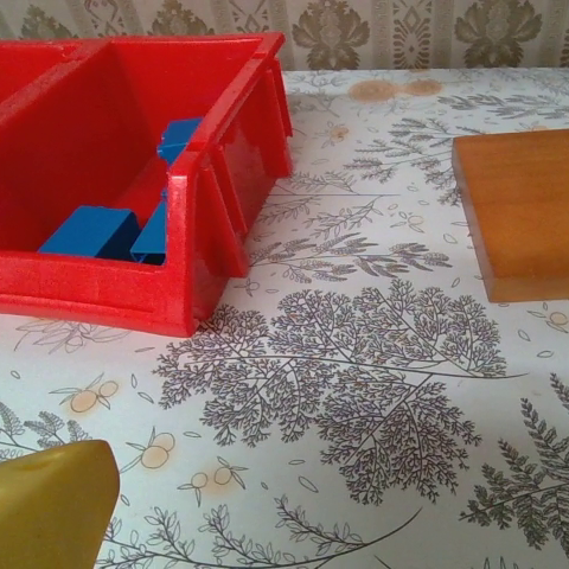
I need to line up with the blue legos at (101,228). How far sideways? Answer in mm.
120 mm left.
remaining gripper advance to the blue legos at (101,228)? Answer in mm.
152 mm.
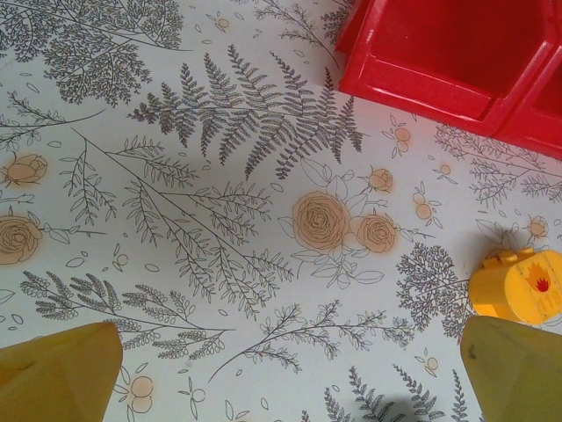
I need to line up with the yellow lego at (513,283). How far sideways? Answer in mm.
142 mm right.
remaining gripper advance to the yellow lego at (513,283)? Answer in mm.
104 mm.
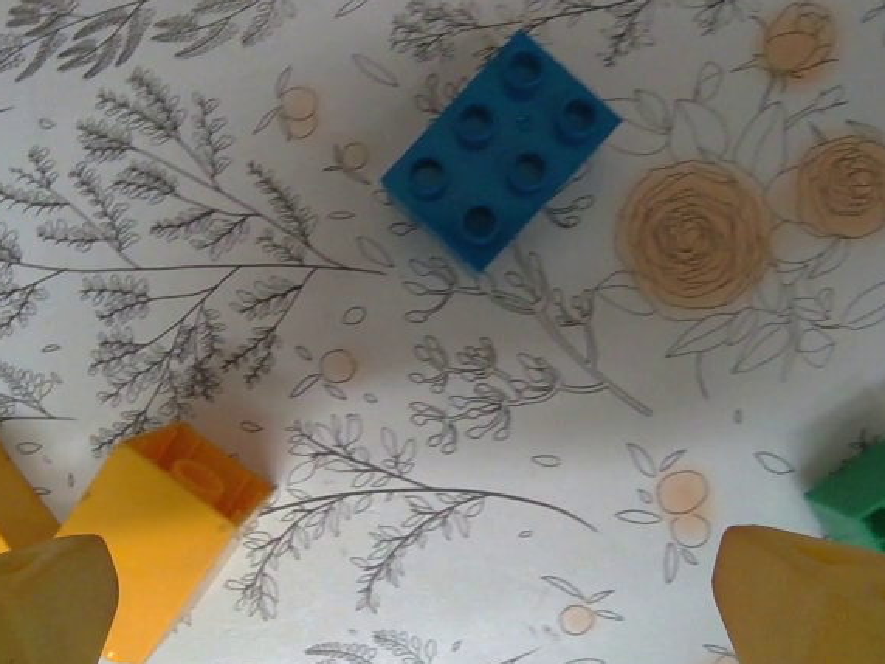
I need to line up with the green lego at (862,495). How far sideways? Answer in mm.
101 mm right.
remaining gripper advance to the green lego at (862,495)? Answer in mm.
36 mm.
